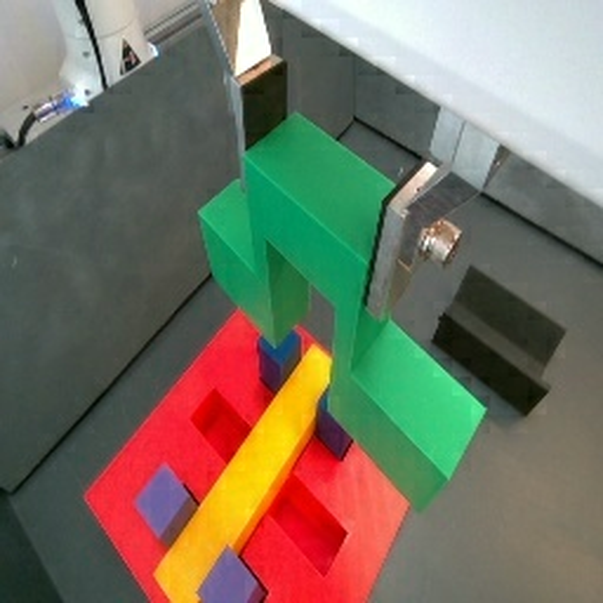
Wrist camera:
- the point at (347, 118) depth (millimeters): 651
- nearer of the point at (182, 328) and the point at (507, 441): point at (507, 441)
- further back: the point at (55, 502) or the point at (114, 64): point at (114, 64)
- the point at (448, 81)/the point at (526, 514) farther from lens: point at (526, 514)
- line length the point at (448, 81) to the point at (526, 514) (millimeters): 412
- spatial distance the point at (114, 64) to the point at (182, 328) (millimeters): 330
